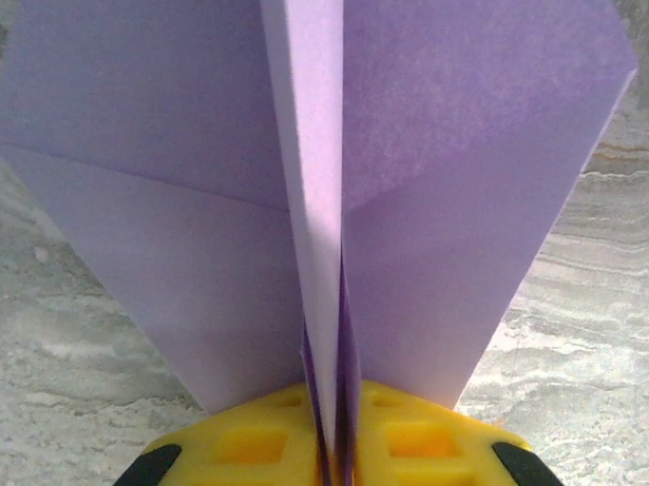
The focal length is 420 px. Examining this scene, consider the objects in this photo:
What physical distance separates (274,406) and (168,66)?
62mm

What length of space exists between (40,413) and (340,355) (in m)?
0.066

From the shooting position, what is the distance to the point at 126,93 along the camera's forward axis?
6.8 cm

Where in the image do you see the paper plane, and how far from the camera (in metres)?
[430, 205], 0.071 metres

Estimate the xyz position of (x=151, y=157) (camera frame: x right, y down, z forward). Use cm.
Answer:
(-2.9, -1.4, 7.0)

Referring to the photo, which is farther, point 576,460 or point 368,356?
point 576,460

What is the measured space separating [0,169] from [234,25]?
0.051m

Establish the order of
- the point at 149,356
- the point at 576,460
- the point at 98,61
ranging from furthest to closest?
the point at 576,460, the point at 149,356, the point at 98,61

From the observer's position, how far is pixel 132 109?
0.224ft

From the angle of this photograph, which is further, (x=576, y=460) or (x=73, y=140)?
(x=576, y=460)

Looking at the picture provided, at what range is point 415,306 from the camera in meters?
0.078

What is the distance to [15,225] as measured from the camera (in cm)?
7.8

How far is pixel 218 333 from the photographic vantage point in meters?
0.079

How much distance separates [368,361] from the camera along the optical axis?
82 millimetres

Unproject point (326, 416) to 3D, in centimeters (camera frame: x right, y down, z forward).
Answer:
(0.0, 2.8, 6.7)

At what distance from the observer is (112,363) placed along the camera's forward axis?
87 millimetres

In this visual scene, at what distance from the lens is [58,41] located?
6.6 cm
